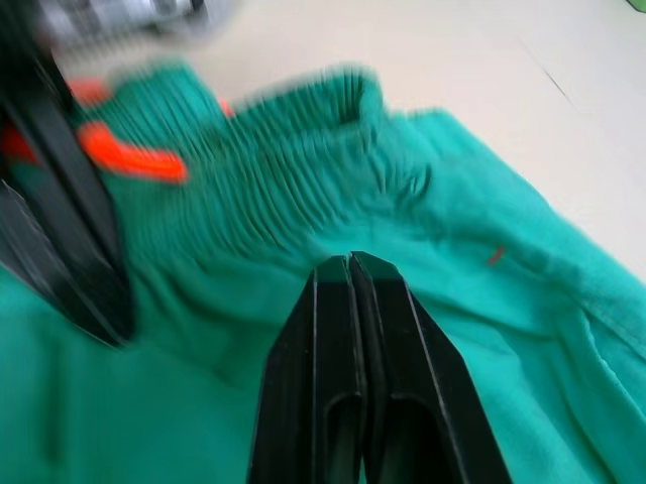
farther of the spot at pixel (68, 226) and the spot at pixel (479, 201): The spot at pixel (479, 201).
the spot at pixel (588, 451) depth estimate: 10.8 cm.
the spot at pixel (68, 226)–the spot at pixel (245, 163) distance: 4.8 cm.
